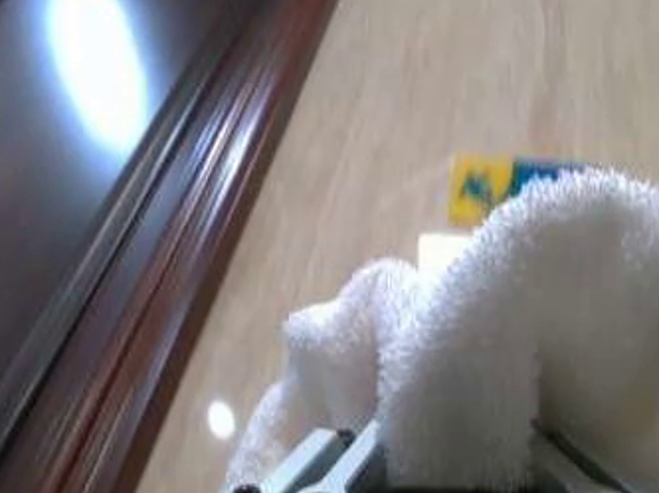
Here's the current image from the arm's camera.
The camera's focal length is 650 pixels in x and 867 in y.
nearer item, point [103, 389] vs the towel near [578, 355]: the towel near [578, 355]
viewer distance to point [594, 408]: 15.4 cm
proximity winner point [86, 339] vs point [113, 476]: point [113, 476]
